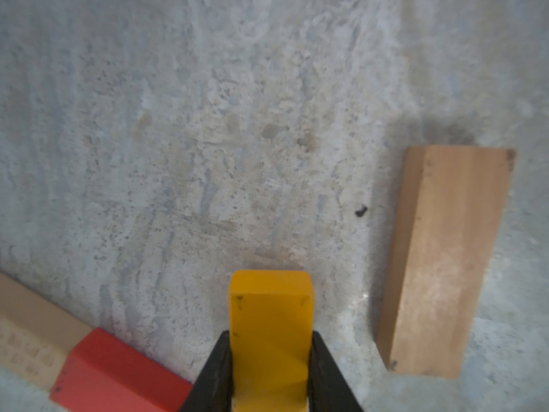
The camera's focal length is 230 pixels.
Less than 7 cm between the lens and the pale bar seen at <0, 314>? Return a boolean.
False
Need depth of the yellow block seen at <270, 307> from the camera.
Approximately 7.4 cm.
What depth does the camera see the red block seen at <118, 370> at?
Approximately 9.3 cm.
What's the z-distance of point <28, 258> from the camera?
Approximately 9.8 cm.
How far from the camera would you say point <449, 107> is?
Approximately 7.4 cm.
How far away from the viewer does point <139, 159> sit?
Approximately 8.5 cm.
